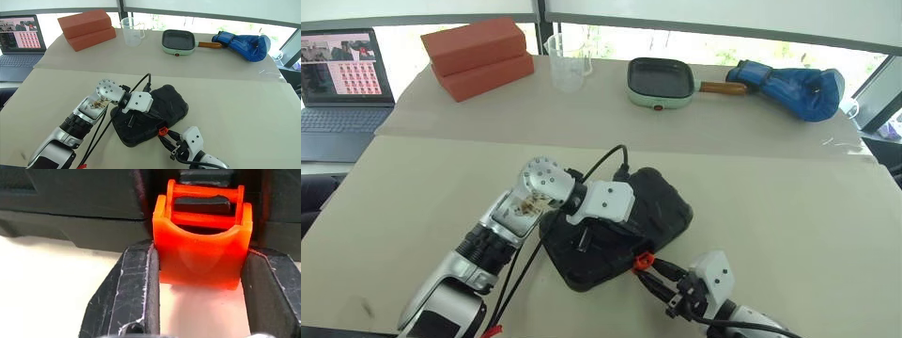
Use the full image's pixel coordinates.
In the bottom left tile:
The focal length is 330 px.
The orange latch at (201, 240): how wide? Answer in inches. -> 1.1
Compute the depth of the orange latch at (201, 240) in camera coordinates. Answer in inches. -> 3.7
